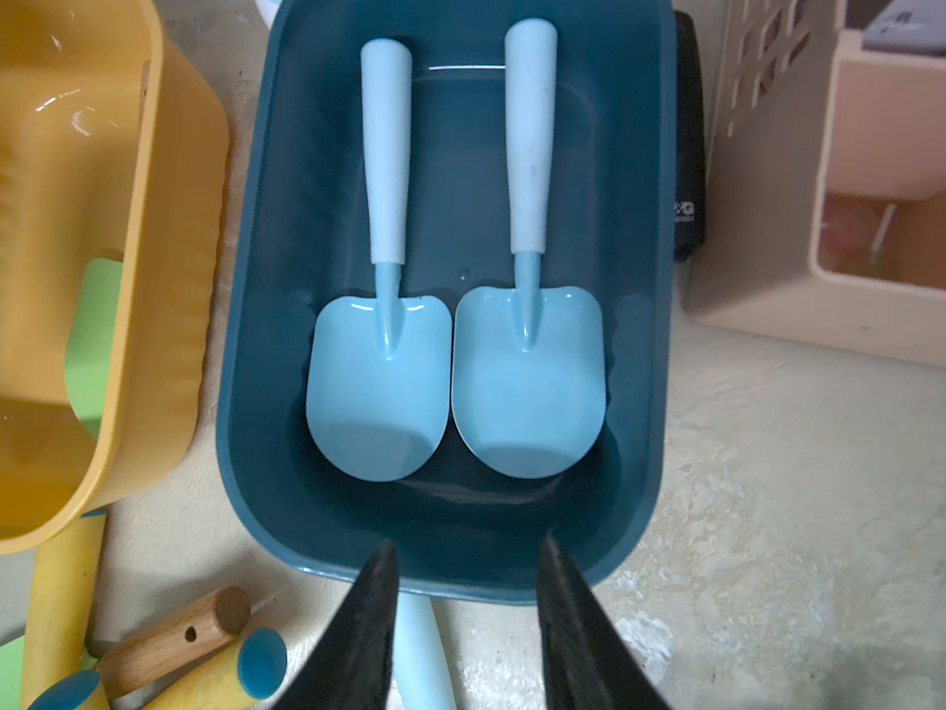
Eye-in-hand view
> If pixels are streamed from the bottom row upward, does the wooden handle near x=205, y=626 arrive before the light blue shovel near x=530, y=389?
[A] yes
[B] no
[A]
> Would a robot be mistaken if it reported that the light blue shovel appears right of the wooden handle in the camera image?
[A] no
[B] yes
[A]
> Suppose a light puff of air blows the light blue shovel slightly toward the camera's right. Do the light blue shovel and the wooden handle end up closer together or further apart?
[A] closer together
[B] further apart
[B]
